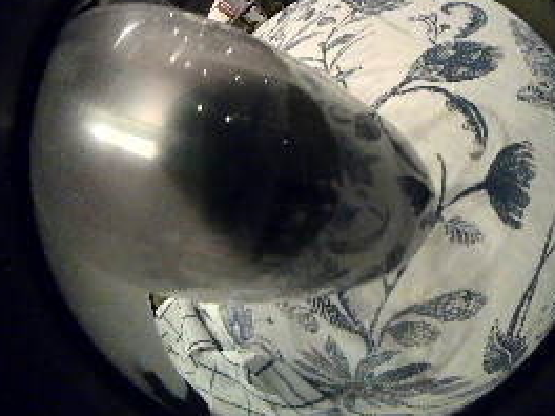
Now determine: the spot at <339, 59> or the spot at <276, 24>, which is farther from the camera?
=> spot at <276, 24>
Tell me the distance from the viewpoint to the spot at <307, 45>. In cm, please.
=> 10.5
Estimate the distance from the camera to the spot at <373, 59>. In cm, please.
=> 6.0
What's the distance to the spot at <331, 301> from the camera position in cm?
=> 8.4
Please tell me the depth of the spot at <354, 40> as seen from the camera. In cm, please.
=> 6.7
